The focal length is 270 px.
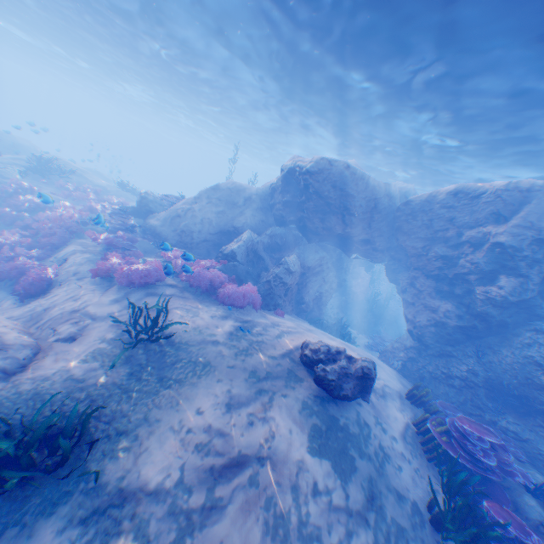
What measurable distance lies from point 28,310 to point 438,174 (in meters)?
25.4

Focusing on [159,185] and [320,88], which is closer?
[320,88]

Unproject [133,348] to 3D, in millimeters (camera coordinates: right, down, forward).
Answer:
(-3357, 1838, 6570)

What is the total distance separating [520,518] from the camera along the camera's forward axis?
589 cm

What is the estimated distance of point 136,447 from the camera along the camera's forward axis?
4.62m

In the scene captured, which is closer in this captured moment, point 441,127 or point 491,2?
point 491,2

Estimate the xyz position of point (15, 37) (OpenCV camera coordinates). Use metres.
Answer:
(-30.05, -27.46, 31.89)

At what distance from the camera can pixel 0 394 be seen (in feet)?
16.9

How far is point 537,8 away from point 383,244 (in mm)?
8719

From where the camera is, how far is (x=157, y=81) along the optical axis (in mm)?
26250

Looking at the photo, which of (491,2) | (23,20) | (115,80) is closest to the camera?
(491,2)

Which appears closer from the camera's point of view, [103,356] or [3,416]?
[3,416]

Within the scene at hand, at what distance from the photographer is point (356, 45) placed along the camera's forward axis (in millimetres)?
10750

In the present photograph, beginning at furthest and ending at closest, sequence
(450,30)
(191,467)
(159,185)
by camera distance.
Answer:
(159,185) → (450,30) → (191,467)

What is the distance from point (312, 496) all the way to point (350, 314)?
63.2ft

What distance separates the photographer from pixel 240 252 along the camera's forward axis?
11.9 metres

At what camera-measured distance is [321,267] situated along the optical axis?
47.3 feet

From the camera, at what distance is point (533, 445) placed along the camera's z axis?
7.90m

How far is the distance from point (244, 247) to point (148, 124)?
6683 centimetres

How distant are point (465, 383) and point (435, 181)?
1874 cm

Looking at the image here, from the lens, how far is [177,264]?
34.4ft

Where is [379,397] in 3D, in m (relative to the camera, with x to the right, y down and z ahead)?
(3.09, 3.61, 7.83)

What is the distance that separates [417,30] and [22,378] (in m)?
14.5
